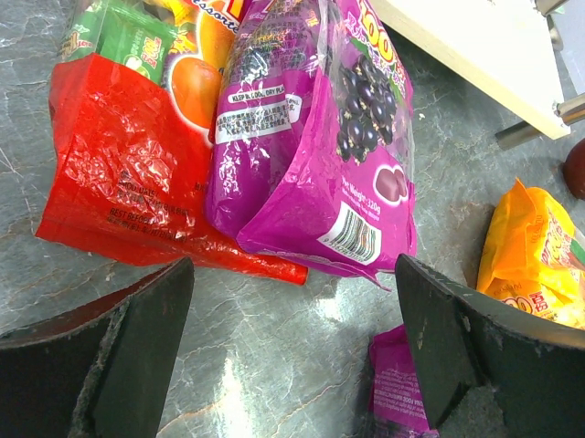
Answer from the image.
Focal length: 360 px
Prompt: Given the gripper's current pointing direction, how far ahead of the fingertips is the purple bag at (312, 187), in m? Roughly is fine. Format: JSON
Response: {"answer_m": 0.02}

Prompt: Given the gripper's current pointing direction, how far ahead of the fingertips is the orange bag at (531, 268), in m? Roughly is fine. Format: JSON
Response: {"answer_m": 0.07}

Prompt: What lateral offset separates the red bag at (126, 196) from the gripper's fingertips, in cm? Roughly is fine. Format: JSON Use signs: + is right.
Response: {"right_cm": -6}

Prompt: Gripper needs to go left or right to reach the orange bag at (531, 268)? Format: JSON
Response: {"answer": "right"}

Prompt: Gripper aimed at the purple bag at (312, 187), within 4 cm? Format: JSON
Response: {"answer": true}

